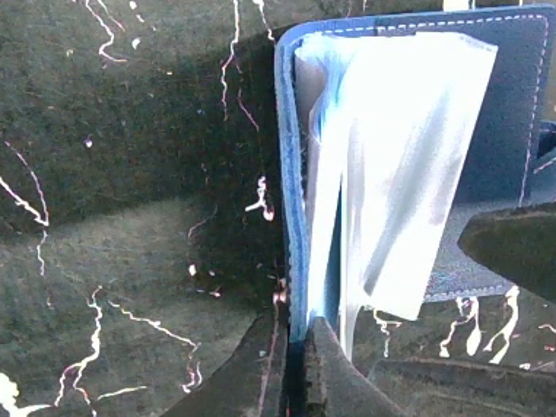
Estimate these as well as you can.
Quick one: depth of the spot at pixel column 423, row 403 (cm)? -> 13.1 centimetres
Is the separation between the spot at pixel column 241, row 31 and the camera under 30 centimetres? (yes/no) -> yes
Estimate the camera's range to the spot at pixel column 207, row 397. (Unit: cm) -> 9.0 centimetres
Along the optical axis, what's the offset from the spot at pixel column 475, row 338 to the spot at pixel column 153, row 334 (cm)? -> -5.8 centimetres
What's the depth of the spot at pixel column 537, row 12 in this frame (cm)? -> 18.1 centimetres
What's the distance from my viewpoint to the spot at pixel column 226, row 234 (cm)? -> 19.8 centimetres
